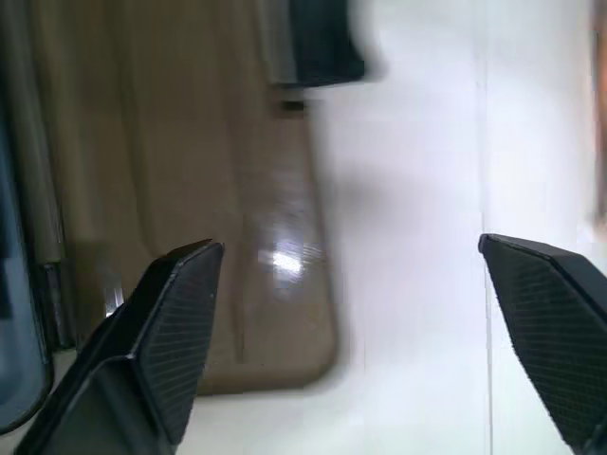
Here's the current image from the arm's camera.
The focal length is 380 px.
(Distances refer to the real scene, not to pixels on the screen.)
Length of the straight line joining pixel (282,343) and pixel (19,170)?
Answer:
approx. 11.4cm
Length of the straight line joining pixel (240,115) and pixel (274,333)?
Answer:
approx. 9.1cm
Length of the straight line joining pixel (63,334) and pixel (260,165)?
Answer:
approx. 9.2cm
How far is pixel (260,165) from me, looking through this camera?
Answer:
approx. 15.4cm
